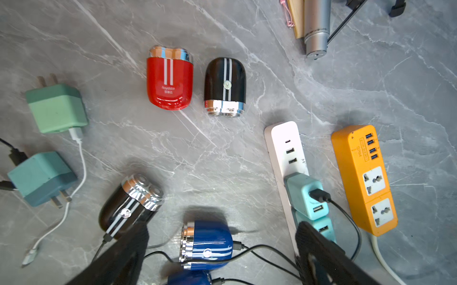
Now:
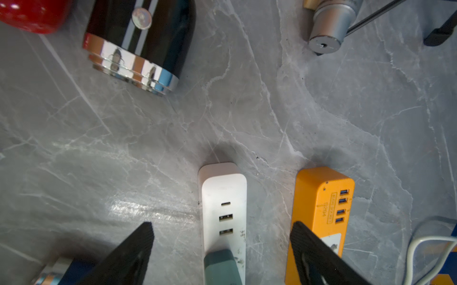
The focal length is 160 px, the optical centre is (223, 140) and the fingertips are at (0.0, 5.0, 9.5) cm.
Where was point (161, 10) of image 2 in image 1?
[233, 77]
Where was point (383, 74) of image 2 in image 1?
[367, 49]
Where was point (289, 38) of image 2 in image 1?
[294, 57]
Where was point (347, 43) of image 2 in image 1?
[332, 43]
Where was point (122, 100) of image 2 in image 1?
[217, 127]
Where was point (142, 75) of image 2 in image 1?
[233, 108]
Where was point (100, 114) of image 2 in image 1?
[209, 137]
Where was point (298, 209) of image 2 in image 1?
[341, 160]
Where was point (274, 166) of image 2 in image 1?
[312, 136]
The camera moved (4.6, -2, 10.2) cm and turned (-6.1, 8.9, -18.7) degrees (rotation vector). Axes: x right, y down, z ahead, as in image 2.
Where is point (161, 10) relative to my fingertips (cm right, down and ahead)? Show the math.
Same point in image 1: (233, 77)
Lens distortion: small
With the camera's turn undone = (233, 77) rotated by (6.1, -8.9, 18.7) degrees = (232, 60)
Disparity in x = 232 - 161 = 71 px
Pixels from centre = 232 - 223 = 9 px
Depth = (focal length * move right - pixels from centre * move ahead) / disparity = (160 * 4.6 - 9 * 10.2) / 71 = (736 - 91.8) / 71 = 644.2 / 71 = 9.1 cm
Right of the camera ≈ -3.5 cm
Down from the camera ≈ -6.9 cm
From the fingertips = (right, down, depth) - fingertips = (-3.5, -6.9, 9.1) - (0.0, 5.0, 9.5) = (-3.5, -11.9, -0.4) cm
Between the fingers? no
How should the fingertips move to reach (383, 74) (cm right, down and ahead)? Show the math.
Same point in image 1: (367, 49)
Lens distortion: small, but non-square pixels can throw off triangulation
Depth ≈ 19.1 cm
Right of the camera ≈ 19.2 cm
Down from the camera ≈ -7.4 cm
From the fingertips = (right, down, depth) - fingertips = (19.2, -7.4, 19.1) - (0.0, 5.0, 9.5) = (19.2, -12.4, 9.6) cm
Between the fingers? no
